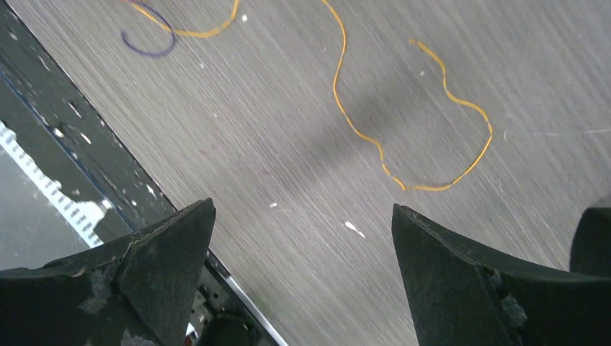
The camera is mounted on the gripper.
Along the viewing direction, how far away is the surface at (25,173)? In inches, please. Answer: The camera is separated from the surface at (25,173) by 14.5 in.
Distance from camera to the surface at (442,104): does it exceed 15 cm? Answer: yes
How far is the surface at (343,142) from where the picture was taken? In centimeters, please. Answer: Measured from the camera, the surface at (343,142) is 30.9 cm away.
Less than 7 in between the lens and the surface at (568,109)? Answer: no
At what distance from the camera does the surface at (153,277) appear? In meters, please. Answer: The surface at (153,277) sits 0.092 m from the camera.
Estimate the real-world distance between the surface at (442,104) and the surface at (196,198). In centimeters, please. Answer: The real-world distance between the surface at (442,104) and the surface at (196,198) is approximately 27.2 cm.
